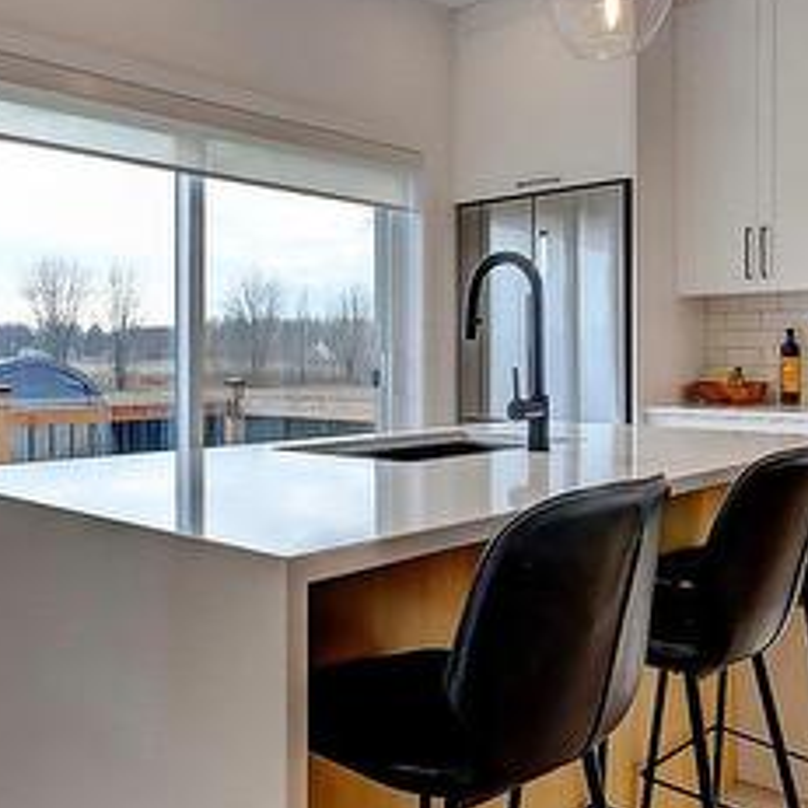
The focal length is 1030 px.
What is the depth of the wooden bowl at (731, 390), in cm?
432.4
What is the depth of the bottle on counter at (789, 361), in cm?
426.2
